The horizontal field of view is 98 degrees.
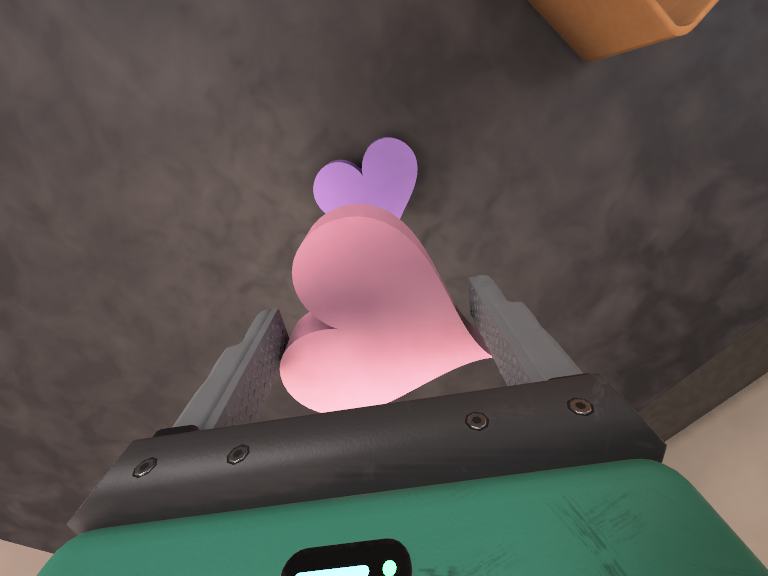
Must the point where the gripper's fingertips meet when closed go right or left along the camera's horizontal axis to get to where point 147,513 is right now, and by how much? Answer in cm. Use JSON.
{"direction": "left", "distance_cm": 4.0}

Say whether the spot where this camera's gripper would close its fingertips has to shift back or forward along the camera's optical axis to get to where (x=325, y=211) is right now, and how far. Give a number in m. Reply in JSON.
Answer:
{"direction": "forward", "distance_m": 0.121}

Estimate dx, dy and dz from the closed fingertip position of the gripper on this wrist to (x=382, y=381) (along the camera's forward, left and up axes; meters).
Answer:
(-0.008, -0.004, -0.033)

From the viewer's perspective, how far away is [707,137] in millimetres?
290

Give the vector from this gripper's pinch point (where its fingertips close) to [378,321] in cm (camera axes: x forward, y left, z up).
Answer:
(-2.3, -0.2, -0.3)

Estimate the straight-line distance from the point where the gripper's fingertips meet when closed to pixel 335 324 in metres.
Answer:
0.028

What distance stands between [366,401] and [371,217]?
9.0 centimetres

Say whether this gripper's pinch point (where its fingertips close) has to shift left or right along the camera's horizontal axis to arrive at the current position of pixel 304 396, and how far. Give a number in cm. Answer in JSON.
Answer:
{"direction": "left", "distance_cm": 3.4}

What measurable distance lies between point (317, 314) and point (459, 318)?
0.060 metres

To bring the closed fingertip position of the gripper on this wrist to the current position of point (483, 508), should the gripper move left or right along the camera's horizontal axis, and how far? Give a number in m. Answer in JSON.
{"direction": "right", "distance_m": 0.020}

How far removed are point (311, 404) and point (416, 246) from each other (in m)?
0.093

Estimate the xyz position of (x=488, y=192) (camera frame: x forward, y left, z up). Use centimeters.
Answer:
(30.5, -9.5, 8.7)

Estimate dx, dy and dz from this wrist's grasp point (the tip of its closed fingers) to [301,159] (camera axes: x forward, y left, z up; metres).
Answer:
(0.123, 0.067, 0.122)

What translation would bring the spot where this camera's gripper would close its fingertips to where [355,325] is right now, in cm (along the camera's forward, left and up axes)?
(-2.2, 0.8, -0.5)

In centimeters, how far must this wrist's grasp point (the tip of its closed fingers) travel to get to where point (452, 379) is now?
26.9

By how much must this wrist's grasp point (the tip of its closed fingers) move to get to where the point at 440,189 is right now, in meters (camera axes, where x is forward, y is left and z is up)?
(0.138, -0.055, 0.100)

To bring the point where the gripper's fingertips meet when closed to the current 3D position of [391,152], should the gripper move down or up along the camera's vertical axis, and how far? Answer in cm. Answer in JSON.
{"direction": "up", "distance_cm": 11.9}

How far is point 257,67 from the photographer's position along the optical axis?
258 millimetres

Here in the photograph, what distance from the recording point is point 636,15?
0.188 metres

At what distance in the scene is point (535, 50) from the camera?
259mm
